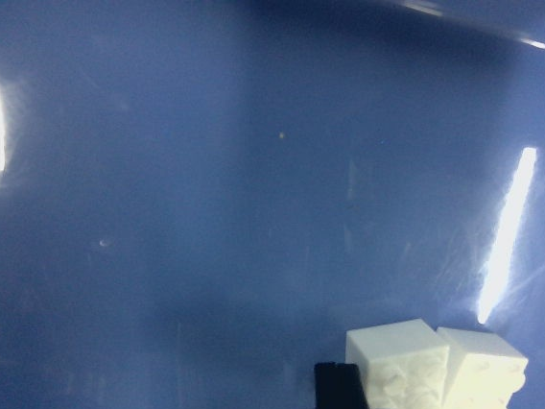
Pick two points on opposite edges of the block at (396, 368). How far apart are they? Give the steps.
Real size ≈ 3.2 cm
Edge pixels: (357, 364), (445, 373)
Size in pixels = √((445 - 357)² + (373 - 364)²) = 88 px
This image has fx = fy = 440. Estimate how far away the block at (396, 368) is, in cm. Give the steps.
Depth = focal length × real size / size in pixels = 440 × 3.2 / 88 = 16.0 cm
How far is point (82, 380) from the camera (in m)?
0.139
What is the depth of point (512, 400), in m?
0.210
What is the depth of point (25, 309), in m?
0.127
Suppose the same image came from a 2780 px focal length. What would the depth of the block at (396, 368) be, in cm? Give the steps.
Depth = focal length × real size / size in pixels = 2780 × 3.2 / 88 = 101.1 cm
